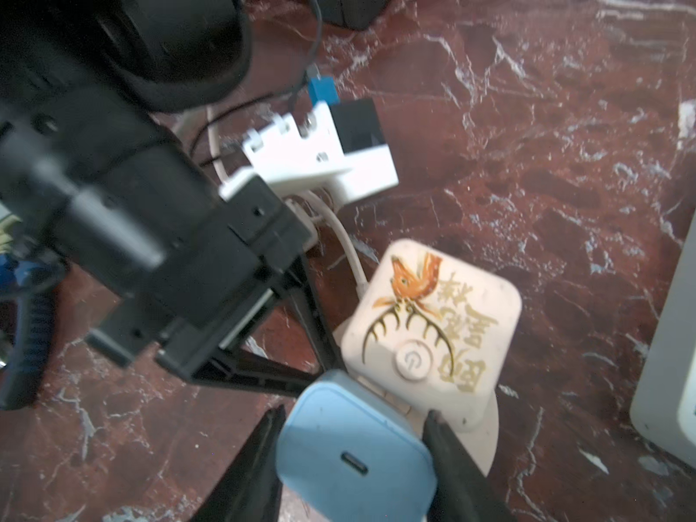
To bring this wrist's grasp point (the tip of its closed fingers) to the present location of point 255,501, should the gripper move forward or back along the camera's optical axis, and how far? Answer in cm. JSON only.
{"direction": "back", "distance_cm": 2.8}

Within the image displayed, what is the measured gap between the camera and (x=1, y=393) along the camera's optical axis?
20.9 cm

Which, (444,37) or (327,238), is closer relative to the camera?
(327,238)

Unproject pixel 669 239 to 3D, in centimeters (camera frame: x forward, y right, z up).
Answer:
(19.1, 21.3, 1.3)

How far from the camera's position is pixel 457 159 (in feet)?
0.78

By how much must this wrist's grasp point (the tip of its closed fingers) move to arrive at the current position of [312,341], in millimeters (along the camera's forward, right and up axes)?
(48, -18, 13)

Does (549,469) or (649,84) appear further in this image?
(649,84)

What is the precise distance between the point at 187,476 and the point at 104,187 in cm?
17.8

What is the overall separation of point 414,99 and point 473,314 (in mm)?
223

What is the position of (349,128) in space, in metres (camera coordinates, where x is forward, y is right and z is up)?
(0.143, 0.001, 0.060)

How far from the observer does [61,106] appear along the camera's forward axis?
93 mm

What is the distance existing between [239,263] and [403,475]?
0.07m

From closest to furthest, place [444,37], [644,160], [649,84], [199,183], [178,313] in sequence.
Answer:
1. [178,313]
2. [199,183]
3. [644,160]
4. [649,84]
5. [444,37]

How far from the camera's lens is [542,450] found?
0.538 ft

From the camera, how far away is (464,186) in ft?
0.75

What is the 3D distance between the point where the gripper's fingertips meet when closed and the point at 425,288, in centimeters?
5.4

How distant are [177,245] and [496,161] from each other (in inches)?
9.09

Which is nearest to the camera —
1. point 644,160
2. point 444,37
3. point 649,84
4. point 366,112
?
point 366,112

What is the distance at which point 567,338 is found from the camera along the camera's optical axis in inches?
7.13

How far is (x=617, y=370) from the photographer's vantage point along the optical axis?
0.17m

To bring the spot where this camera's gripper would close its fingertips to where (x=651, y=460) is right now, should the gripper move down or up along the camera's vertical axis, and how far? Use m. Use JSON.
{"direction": "down", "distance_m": 0.049}

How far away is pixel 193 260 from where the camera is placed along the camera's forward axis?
87 millimetres

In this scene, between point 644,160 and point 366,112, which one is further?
point 644,160

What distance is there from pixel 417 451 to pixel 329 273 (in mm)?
151

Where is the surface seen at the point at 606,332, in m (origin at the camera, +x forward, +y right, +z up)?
(0.179, 0.159, -0.041)

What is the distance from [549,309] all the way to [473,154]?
12.4cm

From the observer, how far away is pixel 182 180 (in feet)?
0.36
